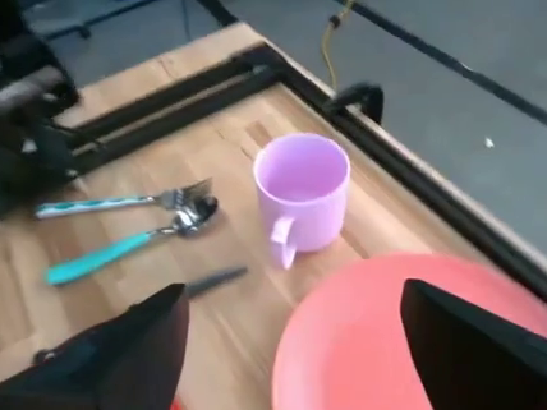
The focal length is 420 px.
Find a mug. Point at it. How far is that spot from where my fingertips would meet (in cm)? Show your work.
Where the fingertips would meet: at (296, 295), depth: about 10.9 cm
Mug: at (303, 162), depth: about 41.0 cm
Ahead = object depth - fingertip depth = 41.0 - 10.9 = 30.1 cm
Right of the fingertips: about 3.6 cm
Down from the fingertips: about -8.0 cm
Total distance = sqrt(ahead^2 + right^2 + down^2) = sqrt(30.1^2 + 3.6^2 + (-8.0)^2) = 31.4 cm
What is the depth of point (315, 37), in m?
2.153
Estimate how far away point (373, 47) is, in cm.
204.9
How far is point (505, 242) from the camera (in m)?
0.382
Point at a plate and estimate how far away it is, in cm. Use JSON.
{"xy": [352, 404], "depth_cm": 33.0}
